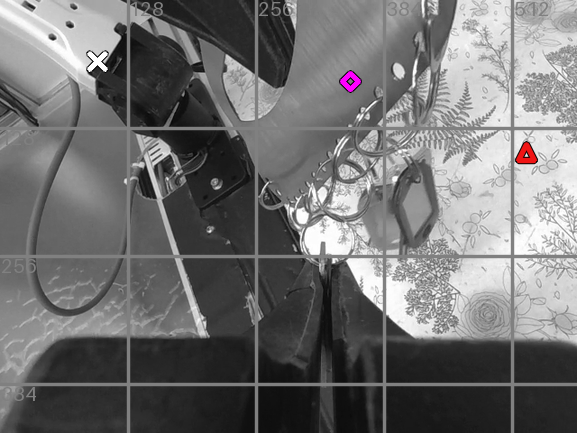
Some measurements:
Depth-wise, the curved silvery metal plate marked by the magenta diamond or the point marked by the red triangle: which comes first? The curved silvery metal plate marked by the magenta diamond
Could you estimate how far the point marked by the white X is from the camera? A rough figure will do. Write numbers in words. Fourteen inches
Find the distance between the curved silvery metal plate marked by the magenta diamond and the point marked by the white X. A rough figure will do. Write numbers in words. Thirteen inches
